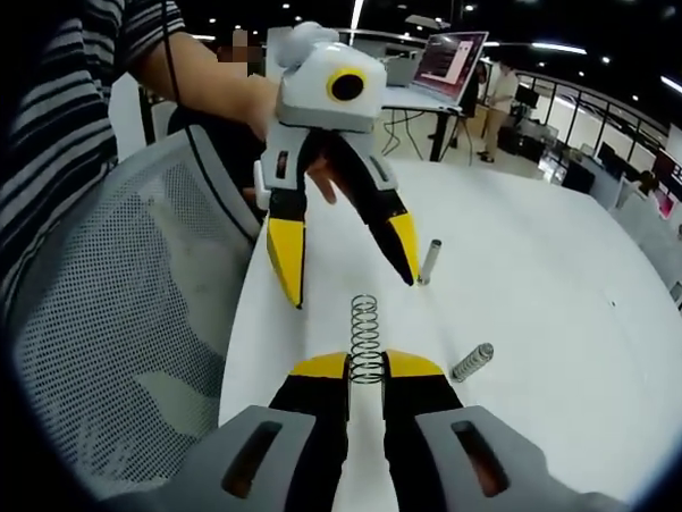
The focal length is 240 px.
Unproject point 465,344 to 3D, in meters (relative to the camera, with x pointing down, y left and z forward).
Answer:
(0.089, -0.122, 0.205)

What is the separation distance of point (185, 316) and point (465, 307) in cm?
29.6

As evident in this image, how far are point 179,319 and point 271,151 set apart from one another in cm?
17.8

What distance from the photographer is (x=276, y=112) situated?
0.517 feet

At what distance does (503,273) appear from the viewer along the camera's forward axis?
0.909ft

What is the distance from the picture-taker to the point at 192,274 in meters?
0.219

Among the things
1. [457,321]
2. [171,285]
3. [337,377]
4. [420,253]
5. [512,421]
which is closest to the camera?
[337,377]

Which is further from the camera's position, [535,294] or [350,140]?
[535,294]

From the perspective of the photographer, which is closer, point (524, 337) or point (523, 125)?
point (524, 337)

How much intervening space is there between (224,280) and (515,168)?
12.966 ft

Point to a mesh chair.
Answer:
(123, 320)

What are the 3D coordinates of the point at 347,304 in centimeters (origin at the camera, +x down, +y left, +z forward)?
(5.0, -0.7, 24.2)

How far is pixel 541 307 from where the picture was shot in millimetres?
230

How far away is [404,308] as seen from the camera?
0.787 ft

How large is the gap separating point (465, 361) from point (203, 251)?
0.282 m

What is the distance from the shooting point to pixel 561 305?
0.227 m

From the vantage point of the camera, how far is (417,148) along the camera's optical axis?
270.4 centimetres

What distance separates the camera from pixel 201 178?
244 millimetres

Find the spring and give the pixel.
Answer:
[367,334]
